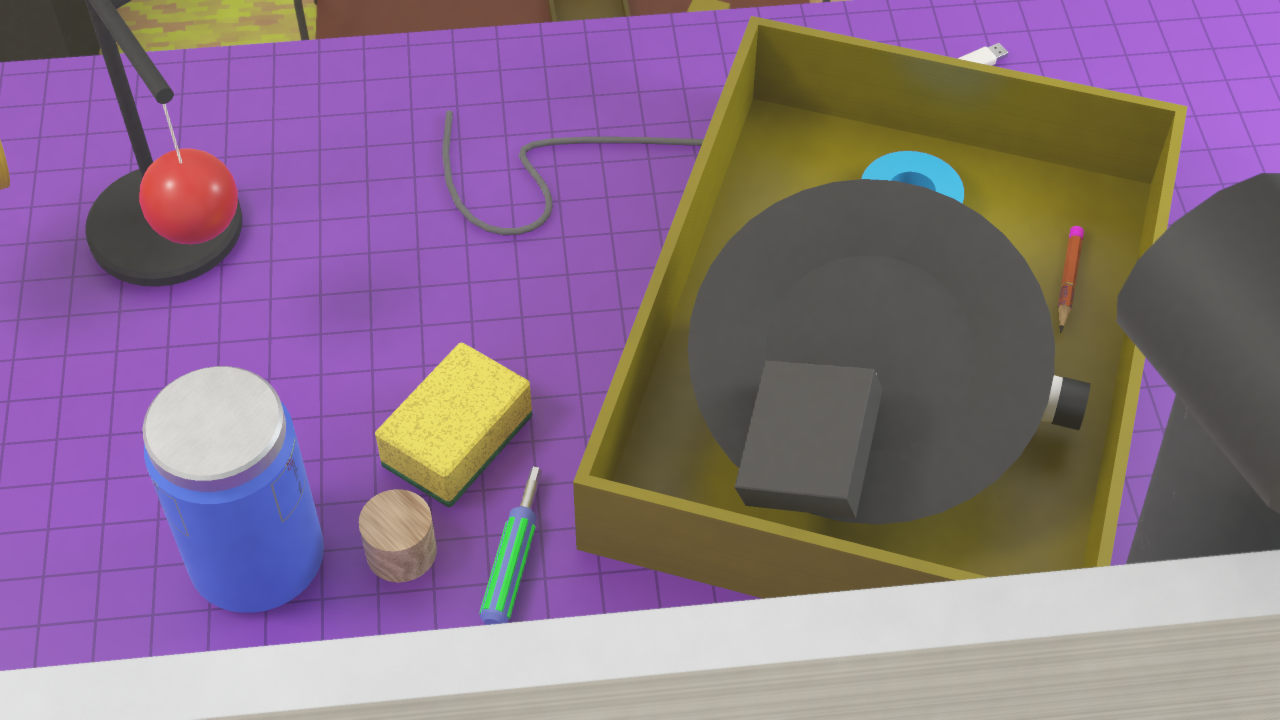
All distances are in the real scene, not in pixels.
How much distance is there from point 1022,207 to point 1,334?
689 millimetres

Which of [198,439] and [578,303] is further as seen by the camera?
[578,303]

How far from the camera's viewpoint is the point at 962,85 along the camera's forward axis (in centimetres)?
125.0

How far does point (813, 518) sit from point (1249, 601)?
23.66 inches

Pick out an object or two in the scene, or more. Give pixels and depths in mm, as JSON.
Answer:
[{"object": "sponge", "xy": [454, 424], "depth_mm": 1107}, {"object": "ball", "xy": [188, 196], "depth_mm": 1058}]

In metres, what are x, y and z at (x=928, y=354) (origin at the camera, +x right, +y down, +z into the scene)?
(0.173, -0.003, 1.095)

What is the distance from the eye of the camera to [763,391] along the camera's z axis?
106.3 centimetres

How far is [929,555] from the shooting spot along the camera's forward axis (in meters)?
1.093

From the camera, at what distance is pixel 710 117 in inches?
51.64

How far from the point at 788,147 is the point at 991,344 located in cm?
26.6

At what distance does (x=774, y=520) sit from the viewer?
110.7 cm

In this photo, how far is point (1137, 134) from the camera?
1.238 metres

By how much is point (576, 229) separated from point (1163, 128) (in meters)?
0.401

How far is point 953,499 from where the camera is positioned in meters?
1.055

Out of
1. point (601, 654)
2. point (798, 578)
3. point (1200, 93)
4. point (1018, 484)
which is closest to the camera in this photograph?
point (601, 654)

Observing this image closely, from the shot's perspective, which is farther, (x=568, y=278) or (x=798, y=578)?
(x=568, y=278)

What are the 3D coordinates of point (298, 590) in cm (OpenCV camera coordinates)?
(-20.0, 13.5, 107.0)

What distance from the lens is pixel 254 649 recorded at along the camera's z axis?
50.2 centimetres
